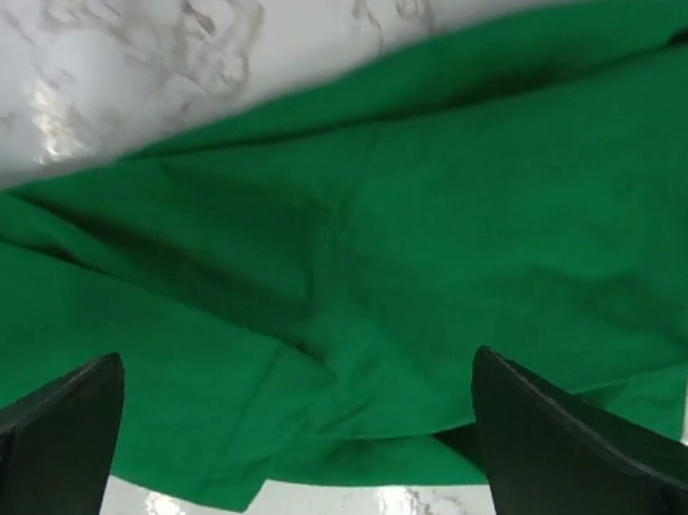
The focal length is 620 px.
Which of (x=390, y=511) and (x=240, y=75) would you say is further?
(x=390, y=511)

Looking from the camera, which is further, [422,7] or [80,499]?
[422,7]

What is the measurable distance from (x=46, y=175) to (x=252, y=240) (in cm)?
7.6

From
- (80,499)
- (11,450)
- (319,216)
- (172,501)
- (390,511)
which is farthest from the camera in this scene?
(390,511)

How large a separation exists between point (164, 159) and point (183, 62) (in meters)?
0.033

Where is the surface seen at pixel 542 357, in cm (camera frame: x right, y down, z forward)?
(7.4, 3.8, 23.6)

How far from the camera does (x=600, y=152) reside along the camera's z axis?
8.48 inches

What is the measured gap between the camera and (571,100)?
0.212 m

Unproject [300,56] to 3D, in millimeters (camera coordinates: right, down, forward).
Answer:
(-16, -70, 220)

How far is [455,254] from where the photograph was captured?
8.71 inches

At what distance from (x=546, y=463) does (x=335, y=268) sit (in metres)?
0.117

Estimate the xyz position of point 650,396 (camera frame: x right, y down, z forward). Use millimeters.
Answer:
(135, 62, 280)

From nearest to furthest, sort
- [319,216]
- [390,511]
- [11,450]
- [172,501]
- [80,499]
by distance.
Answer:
[11,450] → [80,499] → [319,216] → [172,501] → [390,511]

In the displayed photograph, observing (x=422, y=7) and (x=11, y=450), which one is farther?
(x=422, y=7)

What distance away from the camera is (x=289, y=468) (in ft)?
0.829

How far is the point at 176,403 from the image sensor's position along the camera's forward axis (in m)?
0.207

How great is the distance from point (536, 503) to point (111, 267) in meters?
0.143

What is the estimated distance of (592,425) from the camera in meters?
0.099

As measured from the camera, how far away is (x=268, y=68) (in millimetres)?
218

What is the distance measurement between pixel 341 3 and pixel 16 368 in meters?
0.162

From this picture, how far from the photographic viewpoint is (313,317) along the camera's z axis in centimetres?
20.9

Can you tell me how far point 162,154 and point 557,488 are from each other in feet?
0.543

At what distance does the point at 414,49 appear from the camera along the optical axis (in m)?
0.220
